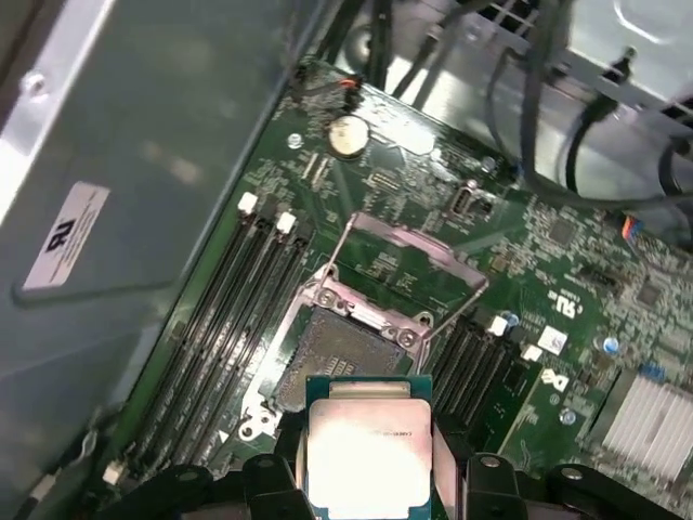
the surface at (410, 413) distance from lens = 5.7 inches
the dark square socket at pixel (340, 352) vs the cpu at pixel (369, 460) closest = The cpu
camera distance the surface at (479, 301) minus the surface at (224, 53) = 3.2 inches
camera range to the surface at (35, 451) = 6.4 inches
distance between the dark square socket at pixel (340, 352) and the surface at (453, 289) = 2.7 inches
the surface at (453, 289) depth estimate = 8.9 inches
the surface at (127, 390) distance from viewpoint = 8.8 inches
